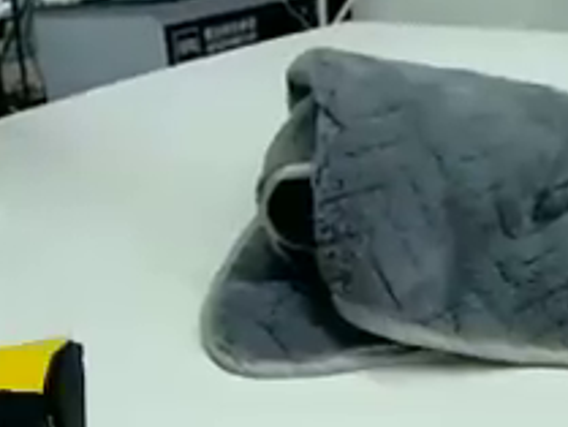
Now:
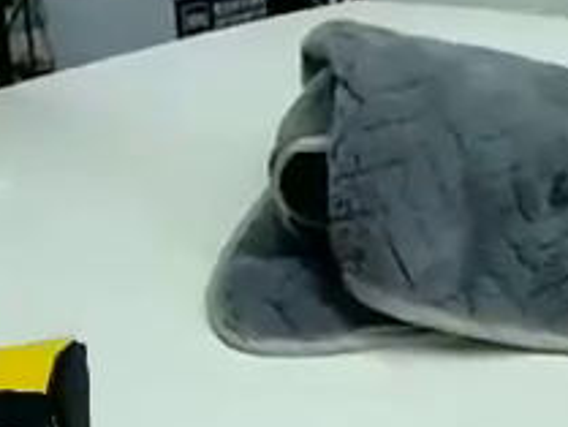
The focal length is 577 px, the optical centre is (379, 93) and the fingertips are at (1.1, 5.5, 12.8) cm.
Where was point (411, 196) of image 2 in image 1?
[395, 217]
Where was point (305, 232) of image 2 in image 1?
[295, 256]
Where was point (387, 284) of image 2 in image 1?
[374, 304]
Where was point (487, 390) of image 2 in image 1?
[476, 404]
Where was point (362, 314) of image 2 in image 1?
[351, 334]
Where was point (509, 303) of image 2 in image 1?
[494, 319]
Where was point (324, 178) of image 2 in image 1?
[310, 203]
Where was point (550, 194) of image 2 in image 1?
[532, 211]
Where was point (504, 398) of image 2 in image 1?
[492, 412]
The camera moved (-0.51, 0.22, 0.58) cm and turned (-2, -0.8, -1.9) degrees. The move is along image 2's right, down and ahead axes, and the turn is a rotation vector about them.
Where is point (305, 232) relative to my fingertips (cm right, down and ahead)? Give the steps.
Same point in image 1: (295, 256)
Lens distortion: small
Corrected for the turn = (295, 256) rotated by (2, 0.8, 1.9) degrees = (299, 231)
Shift in x = 299 - 305 = -6 px, too small to triangulate
Estimated depth ≈ 25.3 cm
Right of the camera ≈ -3.3 cm
Down from the camera ≈ 6.3 cm
From the fingertips = (right, down, depth) - fingertips = (-3.3, 6.3, 25.3) - (1.1, 5.5, 12.8) = (-4.4, 0.8, 12.5) cm
If I closed now, would that point be between the fingertips? no
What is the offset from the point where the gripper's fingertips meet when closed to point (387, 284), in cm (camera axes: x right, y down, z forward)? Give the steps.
Same point in image 1: (374, 304)
Lens distortion: too large to triangulate
Estimated depth ≈ 21.5 cm
Right of the camera ≈ 0.3 cm
Down from the camera ≈ 7.4 cm
From the fingertips = (right, down, depth) - fingertips = (0.3, 7.4, 21.5) - (1.1, 5.5, 12.8) = (-0.8, 1.9, 8.7) cm
If I closed now, would that point be between the fingertips? no
